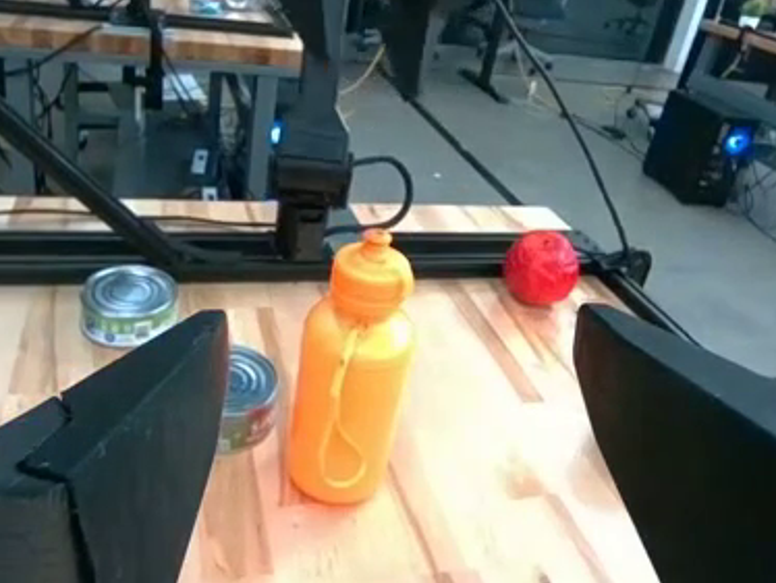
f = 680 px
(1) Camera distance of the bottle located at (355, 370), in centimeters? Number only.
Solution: 40.7
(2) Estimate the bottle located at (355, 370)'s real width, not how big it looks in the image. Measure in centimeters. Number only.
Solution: 7.2
